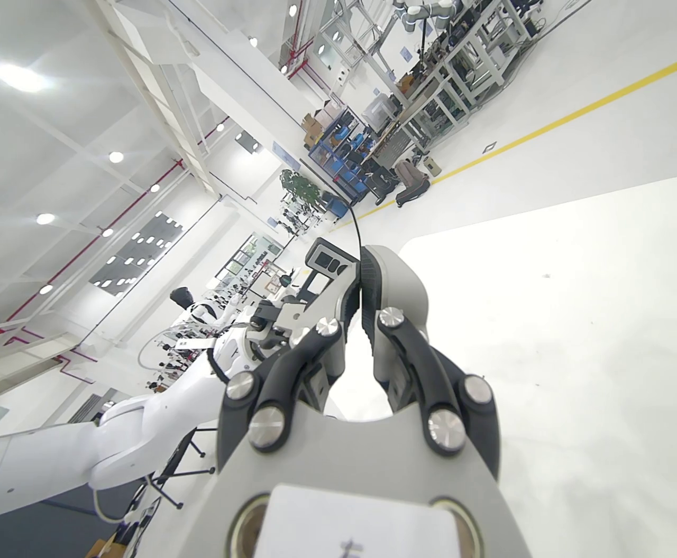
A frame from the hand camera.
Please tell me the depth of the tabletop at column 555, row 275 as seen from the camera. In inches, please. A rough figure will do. Looks like 16 in.
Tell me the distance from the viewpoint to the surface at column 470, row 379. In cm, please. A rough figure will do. I'd estimate 7 cm.
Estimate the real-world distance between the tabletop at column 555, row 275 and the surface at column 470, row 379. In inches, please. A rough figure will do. I get 17 in.
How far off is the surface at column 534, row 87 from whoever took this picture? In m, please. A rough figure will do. Around 2.32 m.
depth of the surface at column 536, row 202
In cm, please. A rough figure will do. Roughly 144 cm from the viewpoint.
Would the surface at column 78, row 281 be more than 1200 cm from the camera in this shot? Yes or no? no
